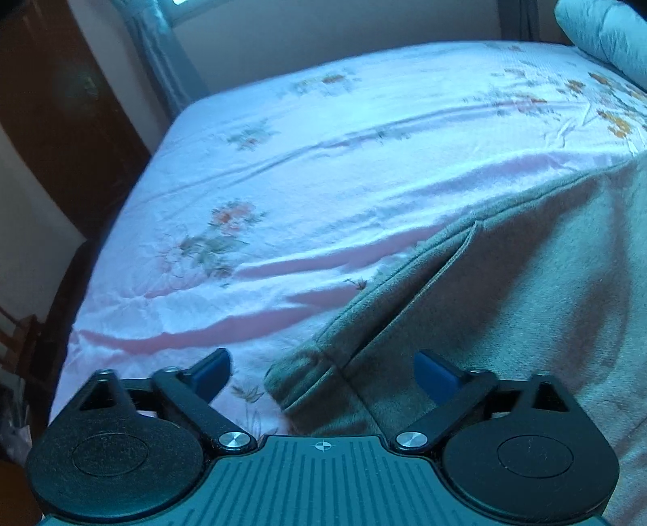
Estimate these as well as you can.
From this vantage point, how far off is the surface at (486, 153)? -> 29.3 centimetres.
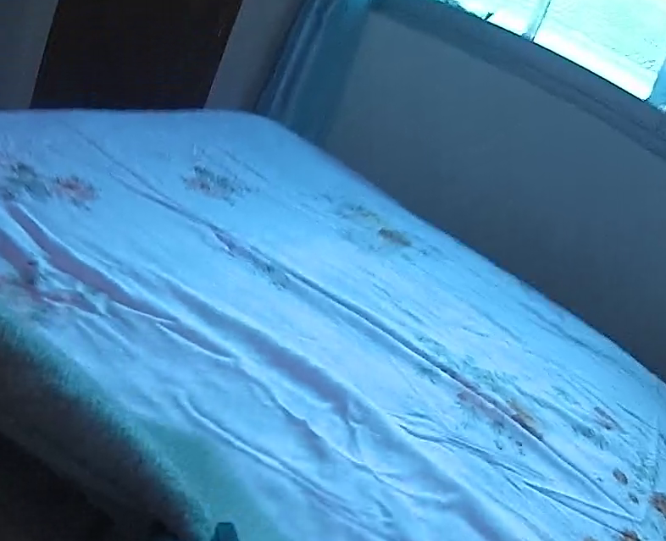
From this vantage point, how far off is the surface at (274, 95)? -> 162.7 centimetres.
